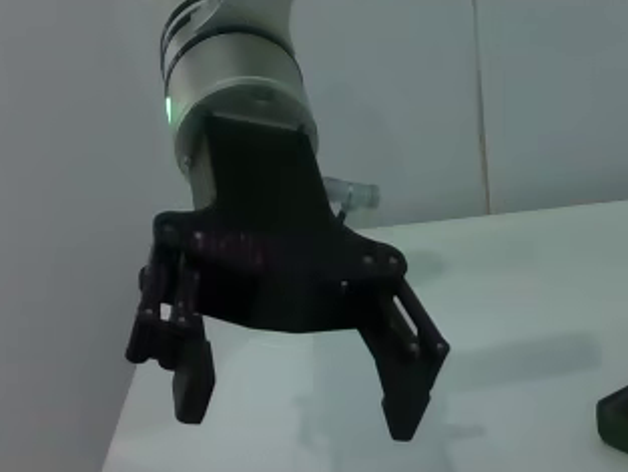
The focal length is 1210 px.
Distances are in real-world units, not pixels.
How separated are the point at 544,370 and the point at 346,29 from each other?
0.973 ft

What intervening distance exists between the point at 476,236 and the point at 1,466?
15.34 inches

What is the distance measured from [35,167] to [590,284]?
0.375 m

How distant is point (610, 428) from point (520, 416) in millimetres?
49

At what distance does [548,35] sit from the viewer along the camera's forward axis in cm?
80.9

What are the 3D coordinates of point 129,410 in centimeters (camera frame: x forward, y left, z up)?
(60.9, 9.0, -8.6)

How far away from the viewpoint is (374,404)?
58.9 centimetres

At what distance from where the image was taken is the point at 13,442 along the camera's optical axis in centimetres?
90.4

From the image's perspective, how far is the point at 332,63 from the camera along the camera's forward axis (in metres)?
0.807

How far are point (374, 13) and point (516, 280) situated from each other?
0.676 feet

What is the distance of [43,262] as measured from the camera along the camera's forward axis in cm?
85.3

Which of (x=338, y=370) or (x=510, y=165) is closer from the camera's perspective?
(x=338, y=370)

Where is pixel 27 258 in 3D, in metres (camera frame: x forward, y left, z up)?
(0.852, 0.194, -0.015)

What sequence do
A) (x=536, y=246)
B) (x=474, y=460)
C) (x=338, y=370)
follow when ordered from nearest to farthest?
(x=474, y=460) < (x=338, y=370) < (x=536, y=246)

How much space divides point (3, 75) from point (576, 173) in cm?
39.1

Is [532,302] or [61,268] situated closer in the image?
[532,302]

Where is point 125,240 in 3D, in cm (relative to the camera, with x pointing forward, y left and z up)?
(84.9, 12.9, -0.3)

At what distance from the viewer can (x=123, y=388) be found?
0.892m

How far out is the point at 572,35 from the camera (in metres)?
0.810

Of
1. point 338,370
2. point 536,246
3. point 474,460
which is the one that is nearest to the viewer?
point 474,460

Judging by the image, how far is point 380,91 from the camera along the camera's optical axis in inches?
32.14

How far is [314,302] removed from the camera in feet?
1.358
